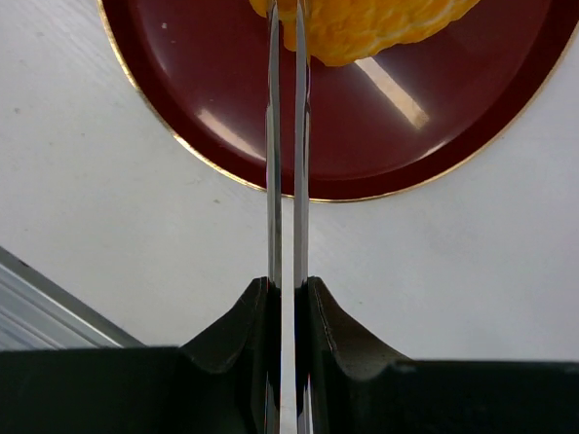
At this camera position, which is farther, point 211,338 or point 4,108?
point 4,108

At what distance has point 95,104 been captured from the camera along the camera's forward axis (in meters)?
0.283

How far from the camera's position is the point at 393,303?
13.27 inches

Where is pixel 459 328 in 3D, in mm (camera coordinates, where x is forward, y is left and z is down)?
(346, -156, 102)

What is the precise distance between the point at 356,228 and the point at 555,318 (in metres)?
0.205

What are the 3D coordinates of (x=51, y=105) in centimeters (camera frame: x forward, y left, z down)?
(28.4, 17.7, -8.3)

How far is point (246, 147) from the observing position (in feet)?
0.937

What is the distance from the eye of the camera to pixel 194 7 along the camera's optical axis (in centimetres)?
25.4

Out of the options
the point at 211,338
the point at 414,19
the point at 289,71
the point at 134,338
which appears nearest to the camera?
the point at 211,338

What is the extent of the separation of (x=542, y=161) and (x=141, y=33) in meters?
0.304

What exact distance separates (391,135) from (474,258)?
130mm

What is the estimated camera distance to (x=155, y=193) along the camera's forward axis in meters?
0.306

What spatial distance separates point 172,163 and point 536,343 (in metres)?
0.362

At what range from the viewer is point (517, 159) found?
29.0 cm

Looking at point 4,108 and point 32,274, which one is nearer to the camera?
point 4,108

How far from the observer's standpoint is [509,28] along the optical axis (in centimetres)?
25.5

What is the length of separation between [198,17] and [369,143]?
146 mm

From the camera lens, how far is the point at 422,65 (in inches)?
10.45

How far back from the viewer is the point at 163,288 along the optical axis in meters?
0.337

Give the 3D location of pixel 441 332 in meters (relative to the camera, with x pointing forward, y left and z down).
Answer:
(0.347, -0.139, 0.106)

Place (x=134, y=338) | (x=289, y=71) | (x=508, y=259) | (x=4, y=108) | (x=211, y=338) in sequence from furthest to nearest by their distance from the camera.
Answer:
1. (x=134, y=338)
2. (x=508, y=259)
3. (x=4, y=108)
4. (x=289, y=71)
5. (x=211, y=338)

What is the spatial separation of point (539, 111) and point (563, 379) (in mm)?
305

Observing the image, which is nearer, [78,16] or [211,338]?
[211,338]
